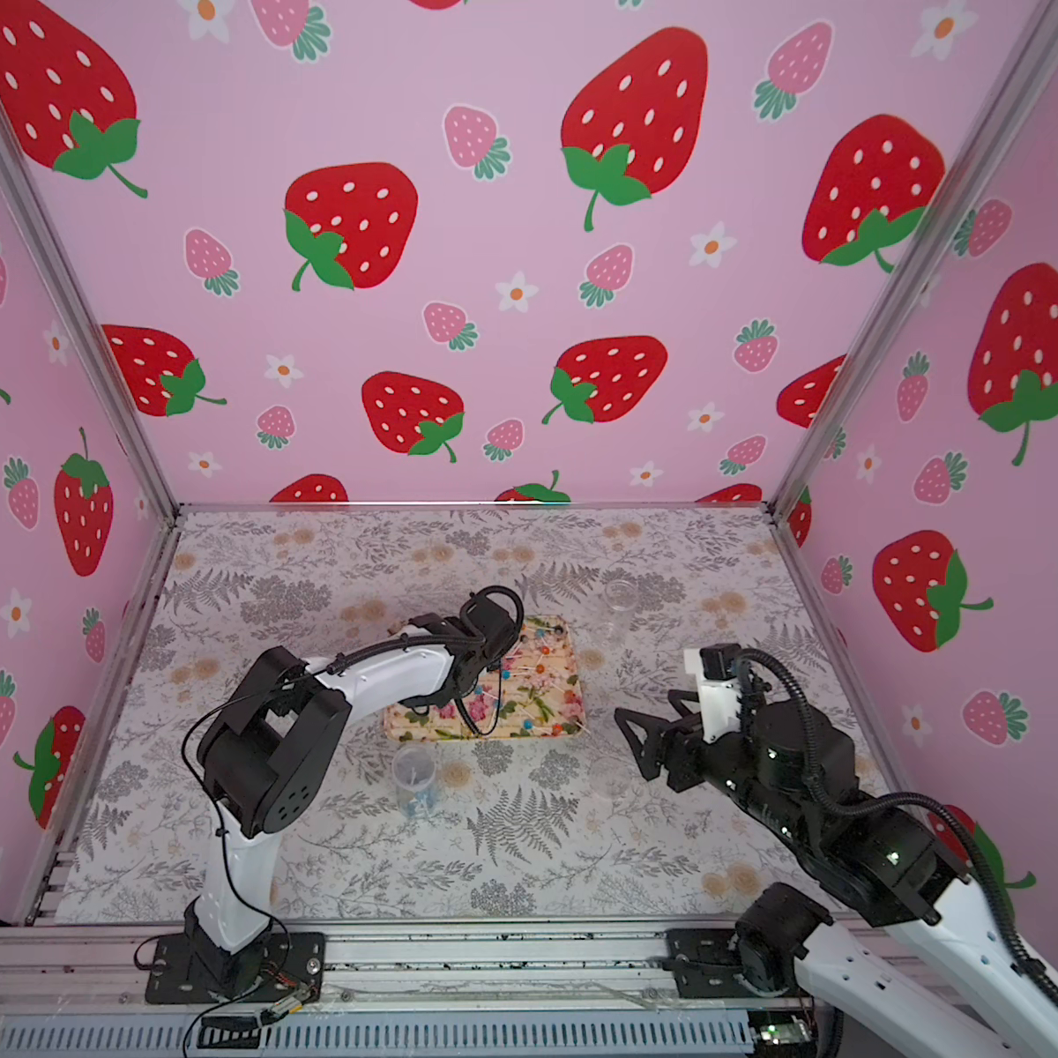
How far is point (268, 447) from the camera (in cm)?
117.1
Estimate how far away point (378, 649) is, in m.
0.613
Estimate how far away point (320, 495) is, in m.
1.260
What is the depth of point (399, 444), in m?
1.171
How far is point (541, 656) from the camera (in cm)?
102.1
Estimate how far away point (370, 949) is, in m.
0.775
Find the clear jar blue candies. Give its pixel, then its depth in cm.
(417, 786), 79.1 cm
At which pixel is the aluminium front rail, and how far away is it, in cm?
(32, 989), 74.3 cm
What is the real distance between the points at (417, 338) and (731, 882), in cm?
88.2
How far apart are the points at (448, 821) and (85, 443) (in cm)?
79.1
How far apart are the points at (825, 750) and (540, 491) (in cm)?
81.7
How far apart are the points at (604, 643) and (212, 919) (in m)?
0.685
